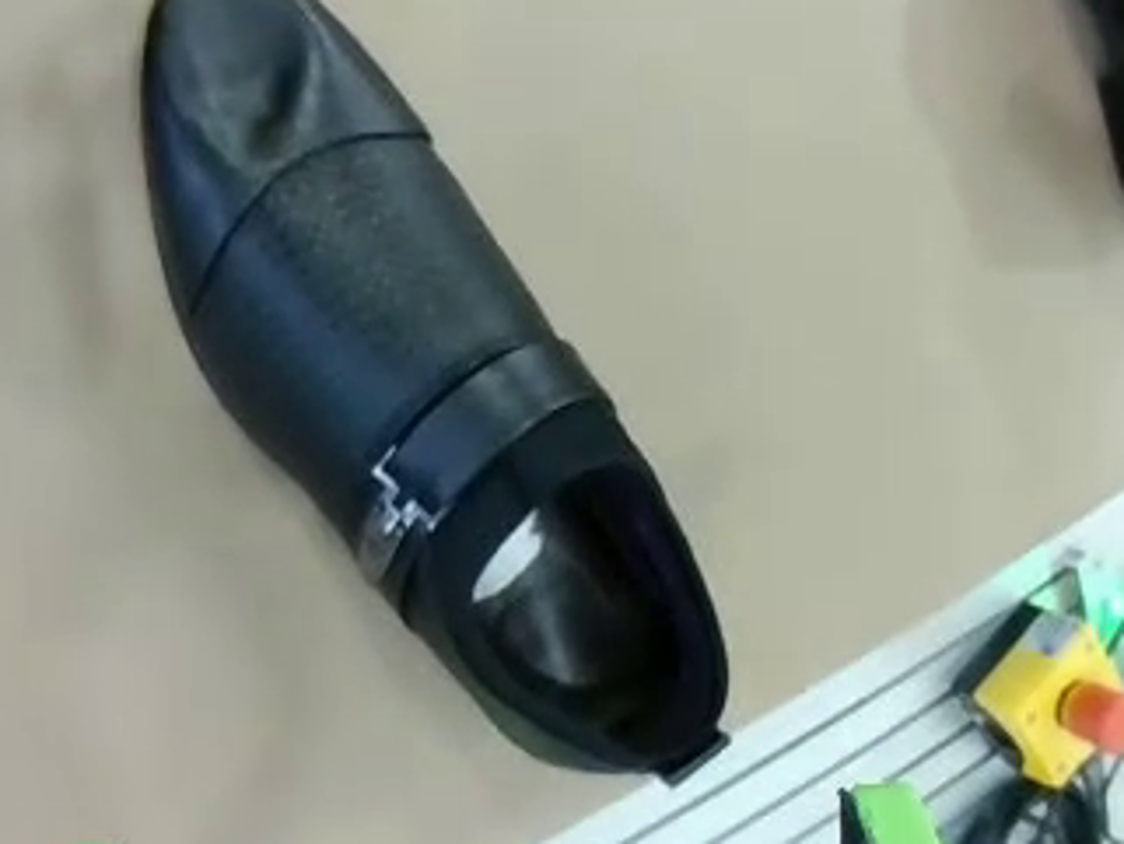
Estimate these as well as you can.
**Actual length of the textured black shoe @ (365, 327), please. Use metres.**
0.264 m

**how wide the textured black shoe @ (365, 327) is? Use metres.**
0.085 m

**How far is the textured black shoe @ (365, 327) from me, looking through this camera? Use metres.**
0.338 m

